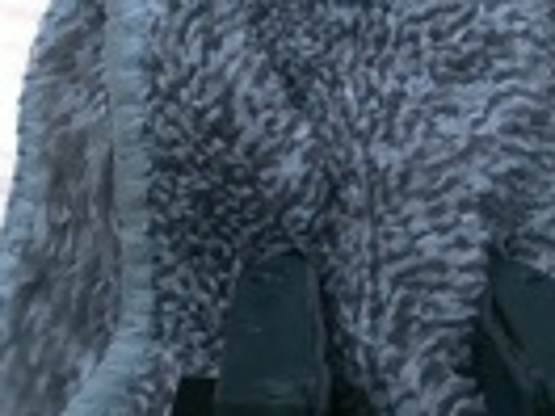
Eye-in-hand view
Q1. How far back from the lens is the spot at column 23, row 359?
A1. 3.7 inches

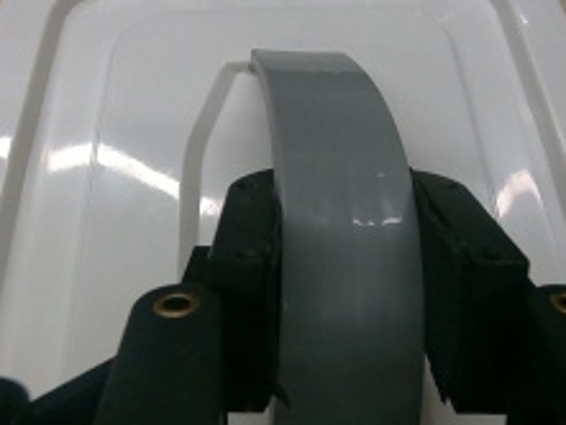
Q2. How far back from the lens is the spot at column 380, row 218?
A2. 3.5 inches

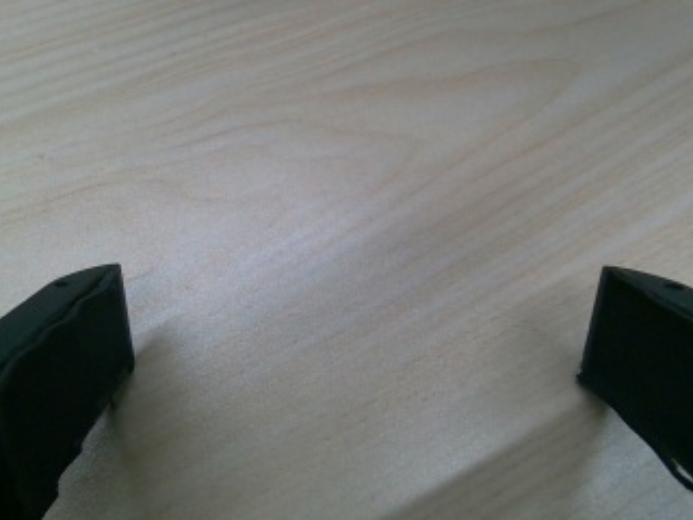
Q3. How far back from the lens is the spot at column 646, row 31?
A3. 5.8 inches

